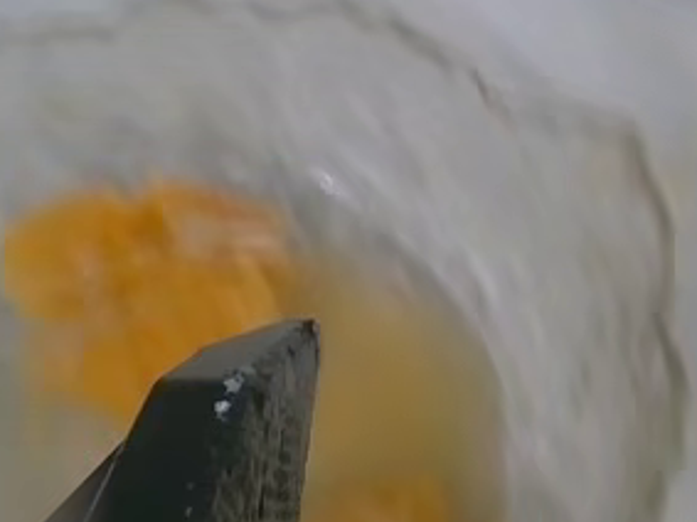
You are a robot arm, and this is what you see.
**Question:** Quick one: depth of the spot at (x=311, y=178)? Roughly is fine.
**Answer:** 27 cm

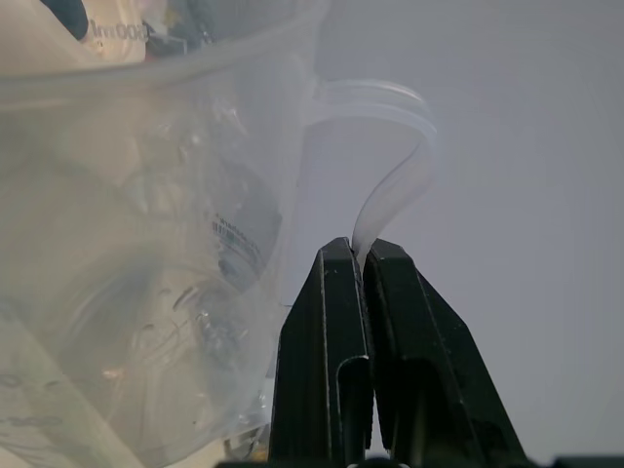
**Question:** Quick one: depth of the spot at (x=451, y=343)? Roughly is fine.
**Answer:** 6 cm

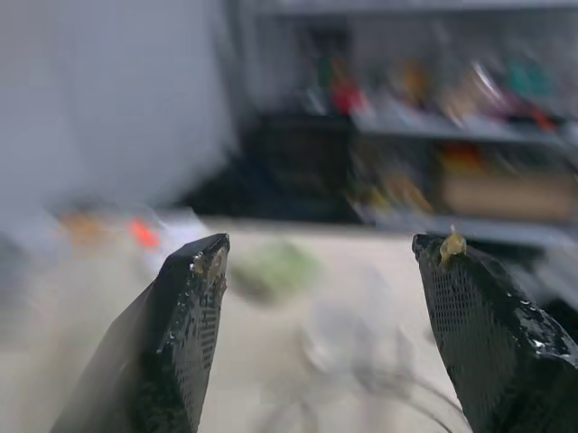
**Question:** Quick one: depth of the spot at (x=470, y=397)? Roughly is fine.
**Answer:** 7 cm

